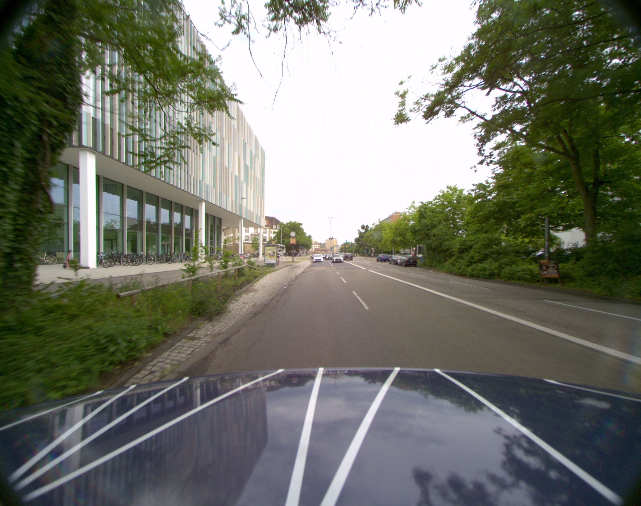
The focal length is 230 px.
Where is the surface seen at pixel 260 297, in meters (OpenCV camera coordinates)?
(-2.39, 1.64, 8.81)

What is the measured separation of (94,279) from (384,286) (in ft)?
48.7

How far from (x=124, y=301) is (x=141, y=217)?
26.2 m

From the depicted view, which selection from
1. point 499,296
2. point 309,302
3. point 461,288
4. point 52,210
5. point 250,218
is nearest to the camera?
point 309,302

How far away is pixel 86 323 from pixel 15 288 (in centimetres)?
101

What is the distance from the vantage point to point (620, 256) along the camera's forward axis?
349 inches

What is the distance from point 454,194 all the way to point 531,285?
26.7m

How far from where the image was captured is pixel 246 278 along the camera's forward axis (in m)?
14.1

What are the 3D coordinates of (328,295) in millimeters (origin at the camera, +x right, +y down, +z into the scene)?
(284, 1607, 8991)

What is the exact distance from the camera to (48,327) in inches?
121

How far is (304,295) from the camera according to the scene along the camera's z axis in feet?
30.2

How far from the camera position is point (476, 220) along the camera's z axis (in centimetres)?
2143

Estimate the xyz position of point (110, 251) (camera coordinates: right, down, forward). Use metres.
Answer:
(-19.43, -0.35, 20.70)

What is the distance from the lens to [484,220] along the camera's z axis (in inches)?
889

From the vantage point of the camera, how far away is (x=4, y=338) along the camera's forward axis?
2.42 meters

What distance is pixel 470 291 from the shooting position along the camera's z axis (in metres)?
9.85

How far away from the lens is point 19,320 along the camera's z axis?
2933 mm

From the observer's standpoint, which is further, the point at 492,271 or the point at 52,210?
the point at 52,210

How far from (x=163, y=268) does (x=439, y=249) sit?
2559 centimetres

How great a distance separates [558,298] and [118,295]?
1483 cm

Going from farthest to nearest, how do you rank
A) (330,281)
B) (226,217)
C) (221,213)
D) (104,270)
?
(226,217), (221,213), (104,270), (330,281)

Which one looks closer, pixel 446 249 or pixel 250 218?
pixel 446 249

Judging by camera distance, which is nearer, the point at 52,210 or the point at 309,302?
the point at 309,302
